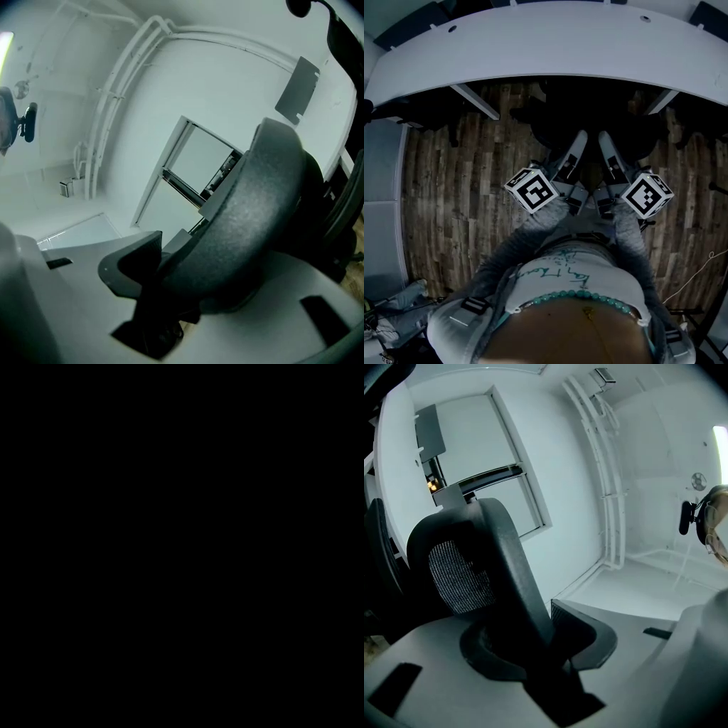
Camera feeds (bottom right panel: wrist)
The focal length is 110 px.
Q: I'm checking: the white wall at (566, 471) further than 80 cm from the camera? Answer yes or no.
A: yes
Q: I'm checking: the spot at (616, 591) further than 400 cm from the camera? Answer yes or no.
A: no
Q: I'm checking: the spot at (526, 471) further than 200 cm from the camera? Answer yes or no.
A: no
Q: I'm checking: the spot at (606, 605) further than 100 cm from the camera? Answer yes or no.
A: yes
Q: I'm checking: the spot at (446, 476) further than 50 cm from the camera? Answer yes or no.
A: yes
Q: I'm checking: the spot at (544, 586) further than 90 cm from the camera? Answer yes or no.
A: yes
